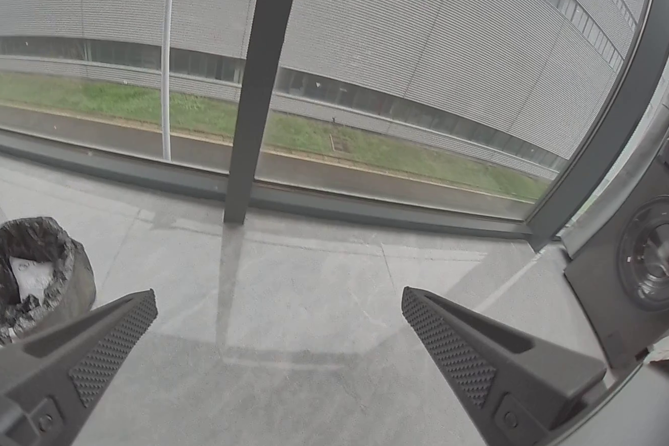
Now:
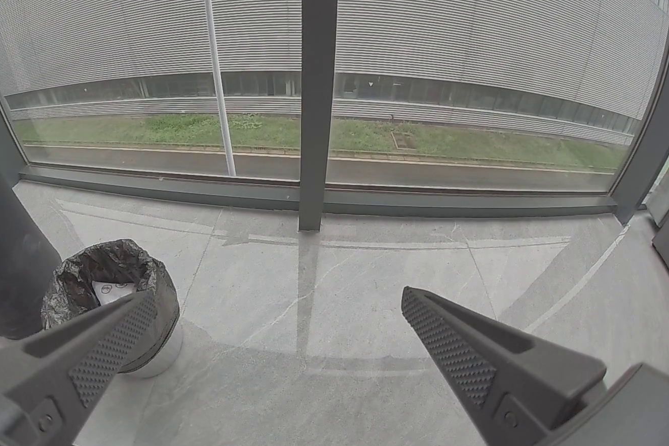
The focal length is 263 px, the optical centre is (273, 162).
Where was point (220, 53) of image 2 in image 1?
[172, 28]
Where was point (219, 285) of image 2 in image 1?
[139, 267]
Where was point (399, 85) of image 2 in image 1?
[344, 92]
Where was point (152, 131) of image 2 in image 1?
[89, 98]
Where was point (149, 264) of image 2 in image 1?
[67, 244]
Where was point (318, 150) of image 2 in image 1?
[250, 144]
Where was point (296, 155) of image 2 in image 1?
[230, 145]
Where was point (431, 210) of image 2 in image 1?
[356, 215]
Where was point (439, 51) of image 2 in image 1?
[388, 68]
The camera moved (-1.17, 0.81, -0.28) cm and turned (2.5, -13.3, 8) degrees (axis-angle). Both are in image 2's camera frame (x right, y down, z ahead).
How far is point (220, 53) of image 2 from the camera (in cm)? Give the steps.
In image 1: (172, 28)
Lens distortion: too large to triangulate
Estimated depth ~ 68.3 cm
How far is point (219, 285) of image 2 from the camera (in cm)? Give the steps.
In image 1: (139, 267)
Lens distortion: too large to triangulate
Estimated depth ~ 64.1 cm
